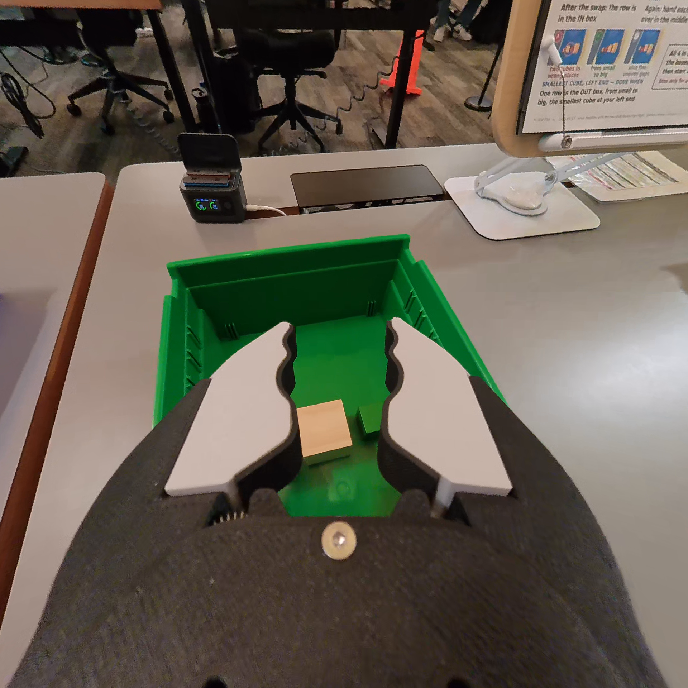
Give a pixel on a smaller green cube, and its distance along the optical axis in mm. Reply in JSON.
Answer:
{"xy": [369, 419], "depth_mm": 251}

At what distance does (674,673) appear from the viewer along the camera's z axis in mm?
199

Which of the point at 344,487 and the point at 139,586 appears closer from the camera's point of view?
the point at 139,586

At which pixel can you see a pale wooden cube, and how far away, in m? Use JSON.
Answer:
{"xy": [324, 428], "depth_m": 0.229}

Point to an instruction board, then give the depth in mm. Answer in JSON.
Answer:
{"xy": [603, 67], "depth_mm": 287}

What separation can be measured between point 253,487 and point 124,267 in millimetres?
413

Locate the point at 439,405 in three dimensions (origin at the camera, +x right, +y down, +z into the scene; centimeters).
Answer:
(2.7, 1.7, 8.1)

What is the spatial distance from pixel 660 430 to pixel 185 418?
0.43 meters

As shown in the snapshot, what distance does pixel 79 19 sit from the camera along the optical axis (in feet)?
3.40

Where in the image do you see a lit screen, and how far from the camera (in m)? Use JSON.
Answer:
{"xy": [206, 205], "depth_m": 0.394}

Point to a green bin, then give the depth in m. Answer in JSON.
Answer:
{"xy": [290, 257], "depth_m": 0.256}

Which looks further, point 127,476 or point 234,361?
point 234,361

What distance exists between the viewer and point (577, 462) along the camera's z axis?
0.27 meters

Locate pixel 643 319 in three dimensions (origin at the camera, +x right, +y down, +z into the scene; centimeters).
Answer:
(38.4, -3.1, 37.0)

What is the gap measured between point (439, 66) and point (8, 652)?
14.422 feet

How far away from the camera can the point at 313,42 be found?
59.13 inches

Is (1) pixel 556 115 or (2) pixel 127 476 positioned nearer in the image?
(2) pixel 127 476

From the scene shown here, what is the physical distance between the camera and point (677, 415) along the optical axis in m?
0.30

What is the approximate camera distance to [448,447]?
0.228ft

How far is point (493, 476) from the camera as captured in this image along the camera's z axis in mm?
63

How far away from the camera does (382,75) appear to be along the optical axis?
2606 mm

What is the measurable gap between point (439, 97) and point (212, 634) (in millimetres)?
3474
